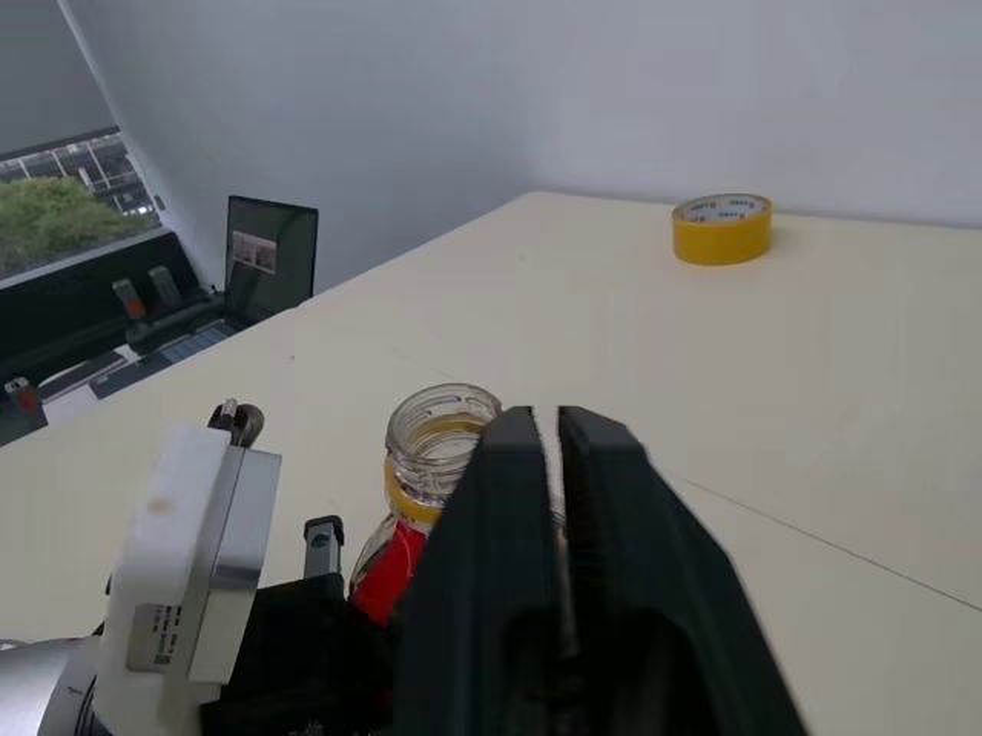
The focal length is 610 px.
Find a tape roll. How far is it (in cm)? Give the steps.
Position in the image: (721, 229)
Opposite edges: (674, 229), (769, 229)
Span in the image = 769 - 674 = 95 px
Real span ≈ 8.7 cm
Distance from the camera = focal length · real span / span in the image = 610 · 8.7 / 95 = 55.9 cm
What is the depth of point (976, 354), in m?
0.384
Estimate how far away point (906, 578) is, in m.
0.264
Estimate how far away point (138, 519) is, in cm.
10.5
